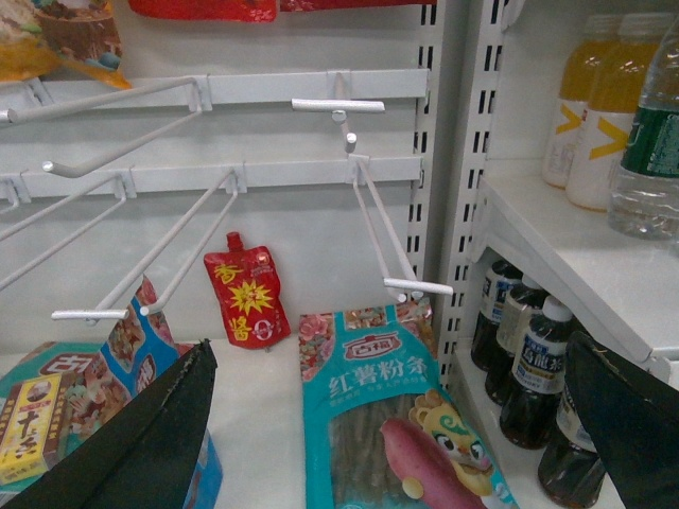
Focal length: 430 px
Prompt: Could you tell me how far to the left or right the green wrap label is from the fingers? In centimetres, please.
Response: Best guess: 25.1 cm right.

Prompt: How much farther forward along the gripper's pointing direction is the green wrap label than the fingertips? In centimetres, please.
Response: Still 28.4 cm.

